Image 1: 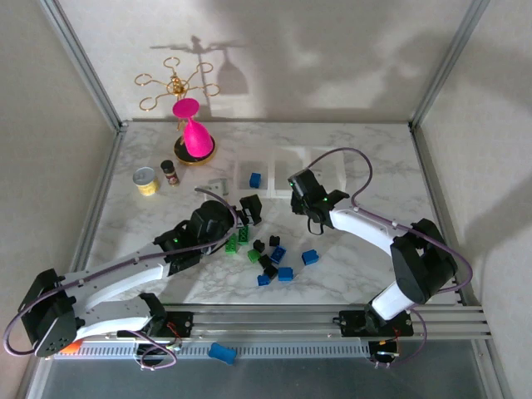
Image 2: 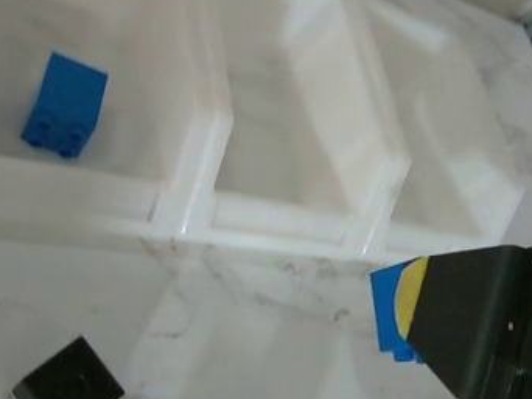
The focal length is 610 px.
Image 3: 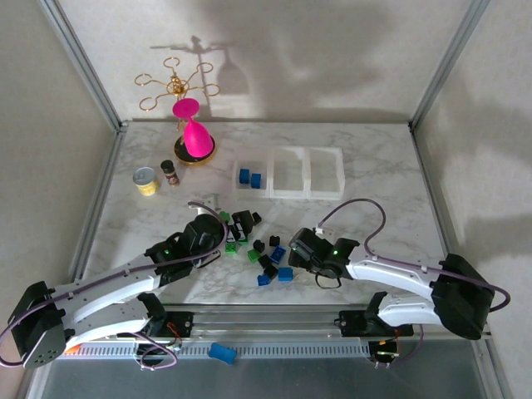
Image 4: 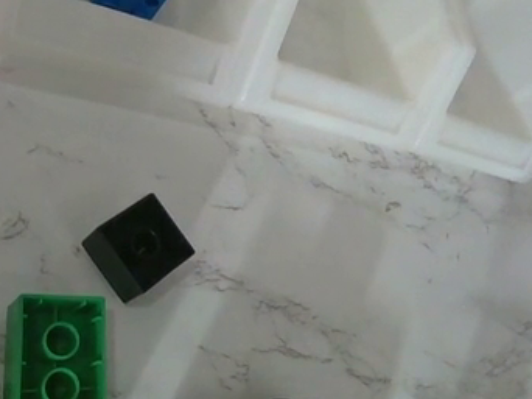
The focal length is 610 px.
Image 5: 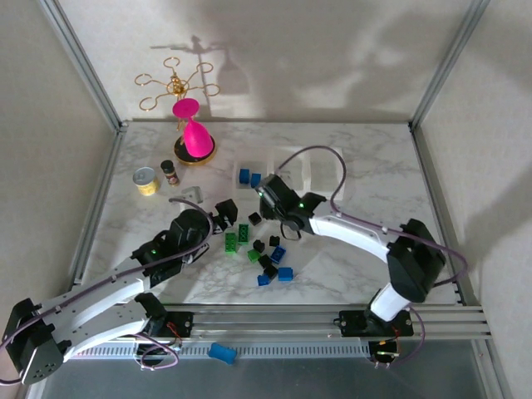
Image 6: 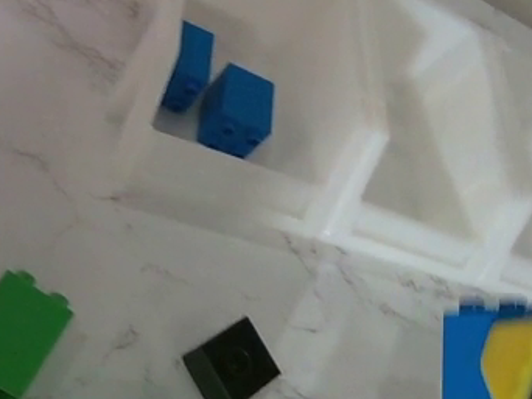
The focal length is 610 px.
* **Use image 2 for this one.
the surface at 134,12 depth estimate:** 38 cm
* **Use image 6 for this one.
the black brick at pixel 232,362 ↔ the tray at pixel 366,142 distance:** 13 cm
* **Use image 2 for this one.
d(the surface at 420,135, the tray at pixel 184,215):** 25 cm
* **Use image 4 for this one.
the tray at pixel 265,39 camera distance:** 28 cm
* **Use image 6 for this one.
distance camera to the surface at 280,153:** 38 cm
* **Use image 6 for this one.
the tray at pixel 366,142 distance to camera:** 32 cm
